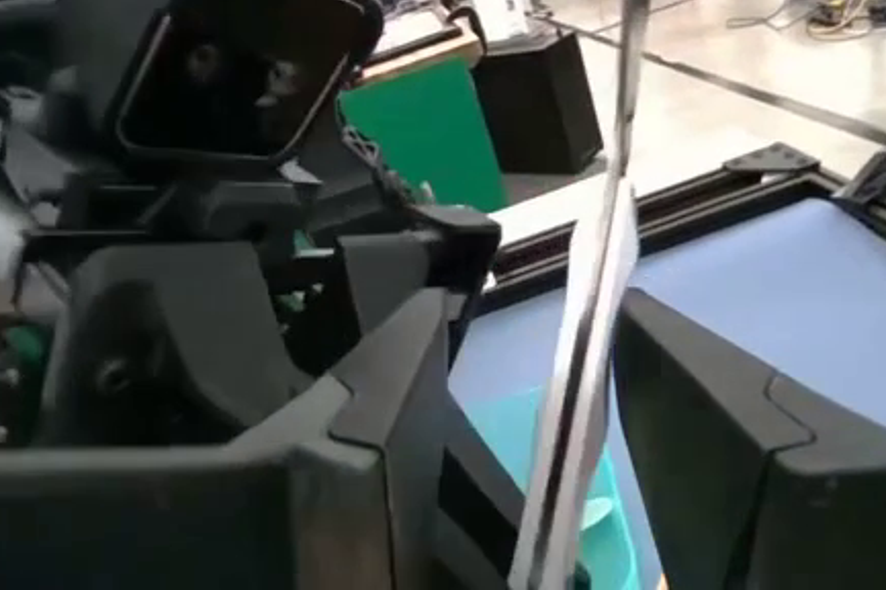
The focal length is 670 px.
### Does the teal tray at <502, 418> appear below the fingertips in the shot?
yes

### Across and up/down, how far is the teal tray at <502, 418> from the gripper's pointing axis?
1.1cm right, 17.1cm down

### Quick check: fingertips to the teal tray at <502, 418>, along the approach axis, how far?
20.2cm

